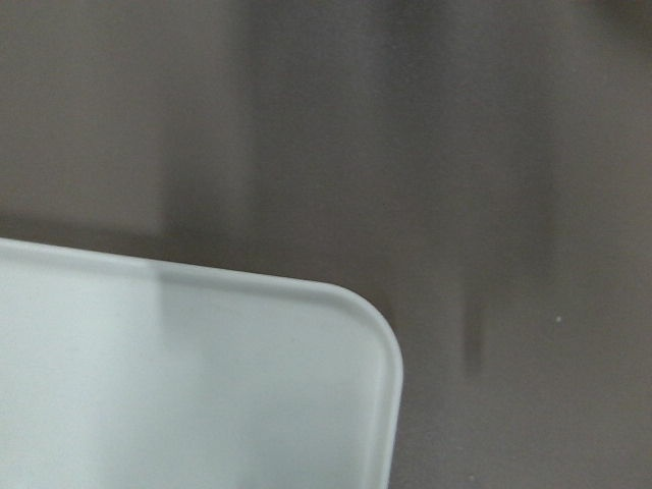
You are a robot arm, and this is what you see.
The camera is separated from the spot at (x=555, y=98) by 18.4 cm.
The z-distance from the camera to the spot at (x=395, y=215) is 19.0 cm.
From where the picture was taken, the spot at (x=359, y=108) is about 18.8 cm away.
The spot at (x=514, y=273) is at a depth of 19.0 cm.
The spot at (x=514, y=273) lies at a distance from the spot at (x=555, y=98) of about 7.1 cm.
